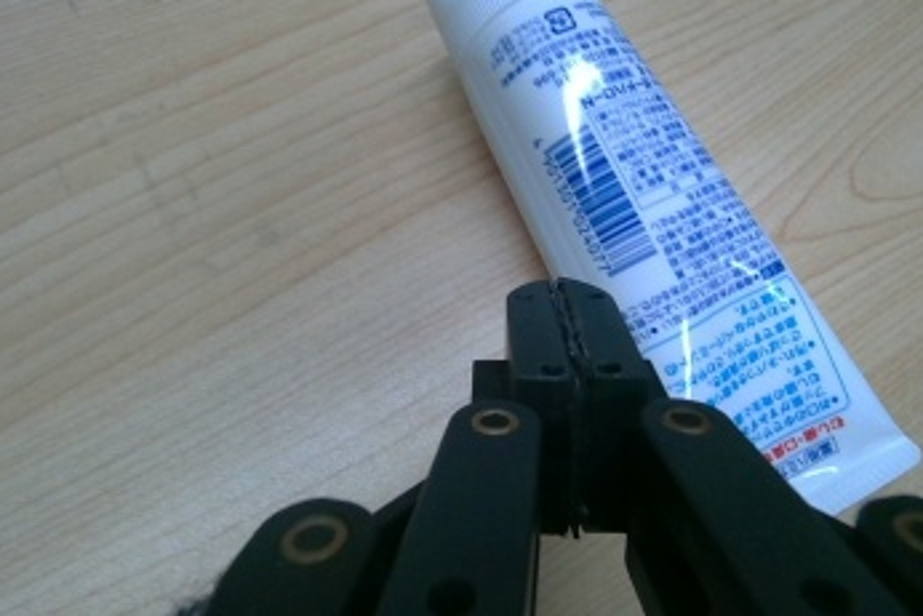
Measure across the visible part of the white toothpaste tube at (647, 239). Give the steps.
Real span ~ 3.7 cm
Endpoints: (588, 281), (727, 183)
Apparent span = sqrt((727 - 588)**2 + (281 - 183)**2) = 170 px
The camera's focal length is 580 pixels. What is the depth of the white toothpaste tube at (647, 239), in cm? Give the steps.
Depth = focal length * real span / apparent span = 580 * 3.7 / 170 = 12.6 cm
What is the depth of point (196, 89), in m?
0.161
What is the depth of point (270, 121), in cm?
15.8
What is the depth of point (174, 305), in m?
0.137
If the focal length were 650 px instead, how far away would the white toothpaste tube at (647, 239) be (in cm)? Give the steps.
Depth = focal length * real span / apparent span = 650 * 3.7 / 170 = 14.1 cm
